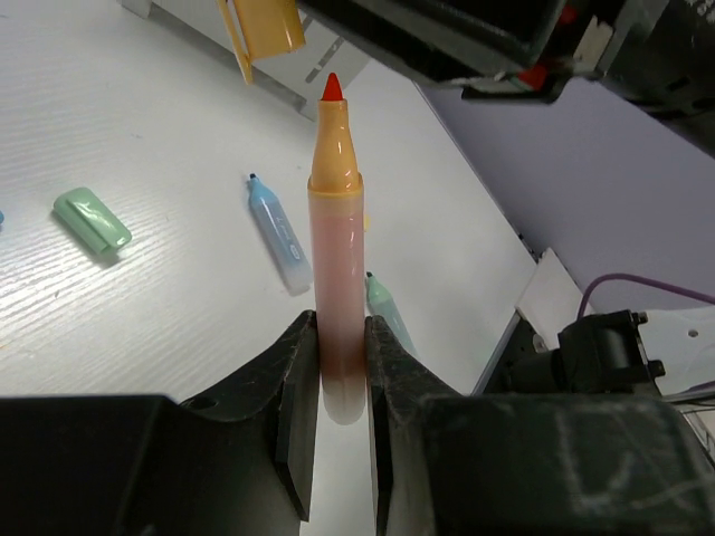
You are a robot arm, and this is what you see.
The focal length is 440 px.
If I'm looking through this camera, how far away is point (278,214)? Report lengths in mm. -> Somewhere near 352 mm.
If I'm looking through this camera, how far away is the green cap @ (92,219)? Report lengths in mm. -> Somewhere near 255 mm.
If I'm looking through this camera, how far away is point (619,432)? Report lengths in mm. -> Somewhere near 34 mm.
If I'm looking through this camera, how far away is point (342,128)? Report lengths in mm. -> Somewhere near 103 mm.
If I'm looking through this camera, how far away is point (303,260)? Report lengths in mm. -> Somewhere near 354 mm.
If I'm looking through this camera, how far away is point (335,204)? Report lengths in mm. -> Somewhere near 105 mm.
